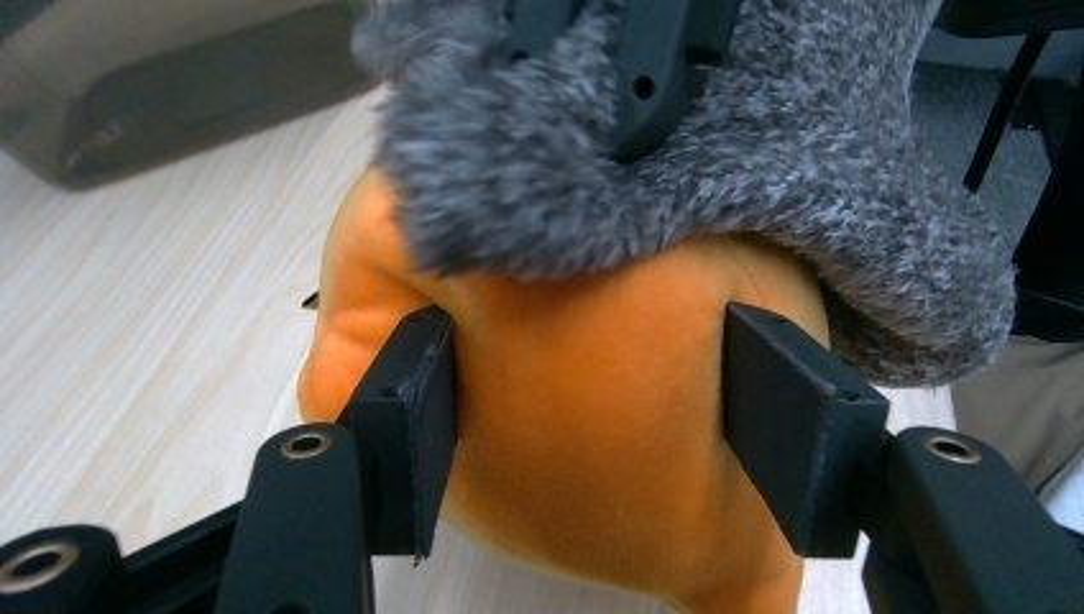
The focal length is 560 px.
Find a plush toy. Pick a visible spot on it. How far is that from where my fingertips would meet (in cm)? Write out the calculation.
Where the fingertips would meet: pixel (589, 344), depth ≈ 11.4 cm
Plush toy: pixel (584, 257), depth ≈ 7.4 cm
Ahead = object depth - fingertip depth = 7.4 - 11.4 = -4.0 cm
Right of the fingertips ≈ -0.4 cm
Down from the fingertips ≈ -1.4 cm
Distance = √(ahead² + right² + down²) = √((-4.0)² + (-0.4)² + (-1.4)²) = 4.3 cm
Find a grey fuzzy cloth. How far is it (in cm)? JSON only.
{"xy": [791, 162], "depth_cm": 8.9}
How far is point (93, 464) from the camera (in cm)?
20.2
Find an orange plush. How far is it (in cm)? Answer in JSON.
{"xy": [599, 489], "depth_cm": 8.3}
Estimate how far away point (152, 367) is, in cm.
22.4
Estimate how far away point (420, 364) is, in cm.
7.5
